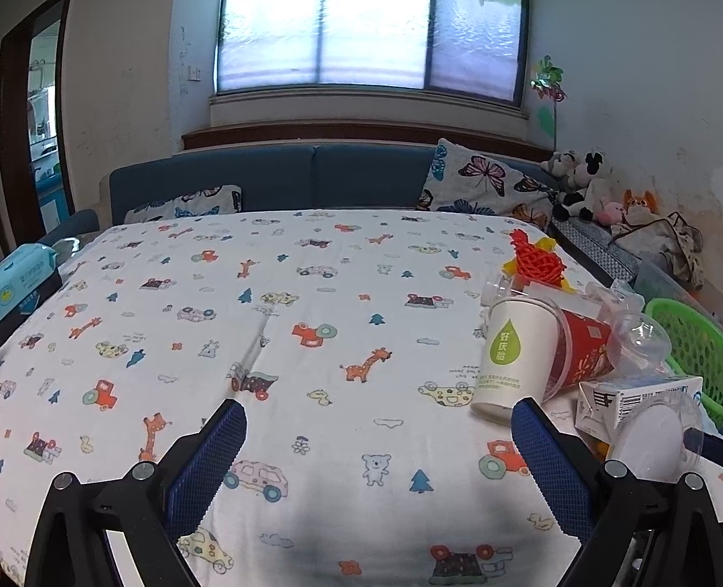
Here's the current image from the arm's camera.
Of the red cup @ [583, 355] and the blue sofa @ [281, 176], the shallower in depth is the red cup.
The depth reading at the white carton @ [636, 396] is 6.4 inches.
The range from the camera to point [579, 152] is 51.5 inches.
